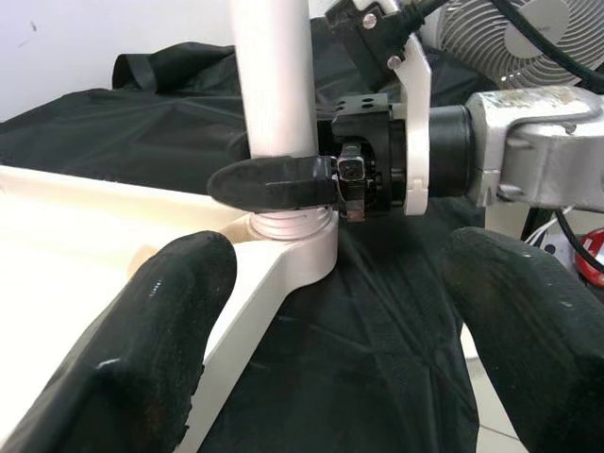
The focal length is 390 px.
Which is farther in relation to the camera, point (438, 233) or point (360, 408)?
point (438, 233)

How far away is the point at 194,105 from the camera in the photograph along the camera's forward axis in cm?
45.4

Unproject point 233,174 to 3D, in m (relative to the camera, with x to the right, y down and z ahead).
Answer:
(-0.034, -0.026, 0.194)

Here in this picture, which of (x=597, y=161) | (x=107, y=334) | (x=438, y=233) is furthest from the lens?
(x=438, y=233)

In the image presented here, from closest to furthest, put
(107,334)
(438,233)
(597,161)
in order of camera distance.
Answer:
(107,334) < (597,161) < (438,233)

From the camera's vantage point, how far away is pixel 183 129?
1.372 ft

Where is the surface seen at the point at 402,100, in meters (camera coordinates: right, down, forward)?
(0.049, -0.061, 0.187)

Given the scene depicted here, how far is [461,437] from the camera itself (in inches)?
7.01

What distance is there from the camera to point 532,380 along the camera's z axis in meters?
0.07

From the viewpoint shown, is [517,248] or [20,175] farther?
[20,175]

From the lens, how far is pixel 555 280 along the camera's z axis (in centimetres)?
6.7

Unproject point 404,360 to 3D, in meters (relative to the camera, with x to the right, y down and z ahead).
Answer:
(0.056, 0.073, 0.206)

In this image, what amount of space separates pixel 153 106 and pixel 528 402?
19.20 inches

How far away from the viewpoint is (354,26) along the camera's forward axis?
0.16 meters

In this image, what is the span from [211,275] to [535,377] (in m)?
0.07

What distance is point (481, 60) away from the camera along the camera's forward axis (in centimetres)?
50.0

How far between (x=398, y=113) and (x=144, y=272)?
0.15 metres

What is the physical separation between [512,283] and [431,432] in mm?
140

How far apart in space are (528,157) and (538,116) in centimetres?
1.9

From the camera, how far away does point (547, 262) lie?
0.233 feet

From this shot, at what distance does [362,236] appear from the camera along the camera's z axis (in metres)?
0.28

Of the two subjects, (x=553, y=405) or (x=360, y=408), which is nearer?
(x=553, y=405)
